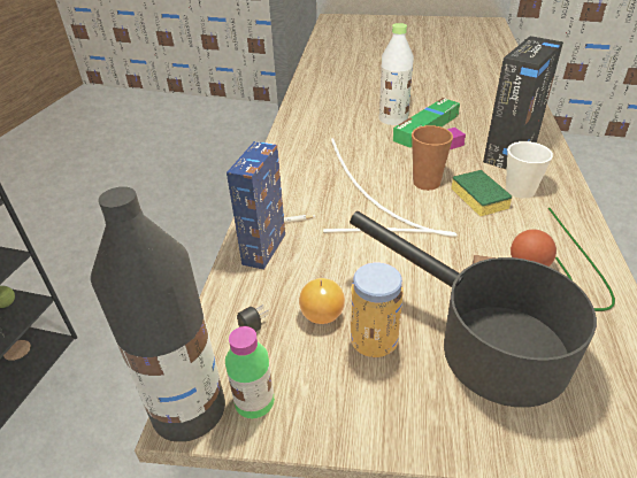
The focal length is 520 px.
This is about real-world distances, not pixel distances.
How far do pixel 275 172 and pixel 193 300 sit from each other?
1.094 ft

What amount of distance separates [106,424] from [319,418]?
131.0cm

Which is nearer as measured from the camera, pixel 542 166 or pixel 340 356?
pixel 340 356

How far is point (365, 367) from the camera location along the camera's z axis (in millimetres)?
670

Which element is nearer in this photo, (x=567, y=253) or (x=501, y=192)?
(x=567, y=253)

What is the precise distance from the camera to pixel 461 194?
3.114 feet

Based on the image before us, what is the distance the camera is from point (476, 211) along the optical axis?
916 millimetres

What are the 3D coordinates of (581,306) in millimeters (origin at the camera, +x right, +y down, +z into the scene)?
(329, 84, 633)

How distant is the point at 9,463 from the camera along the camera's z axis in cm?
158.4

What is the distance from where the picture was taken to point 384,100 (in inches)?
45.92

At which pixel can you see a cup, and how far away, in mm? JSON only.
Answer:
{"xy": [523, 171], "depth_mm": 909}

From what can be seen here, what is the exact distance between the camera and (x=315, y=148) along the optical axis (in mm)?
1116

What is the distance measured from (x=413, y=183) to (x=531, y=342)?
1.360ft

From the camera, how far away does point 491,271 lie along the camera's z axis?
69.5 cm

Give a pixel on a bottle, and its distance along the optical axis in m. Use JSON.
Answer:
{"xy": [156, 320], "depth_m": 0.473}

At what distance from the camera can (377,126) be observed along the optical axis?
118.7 centimetres

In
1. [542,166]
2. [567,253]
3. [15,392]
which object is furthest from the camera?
[15,392]

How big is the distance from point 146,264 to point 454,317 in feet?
1.180

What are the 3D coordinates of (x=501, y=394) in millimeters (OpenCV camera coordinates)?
(219, 186, 607)
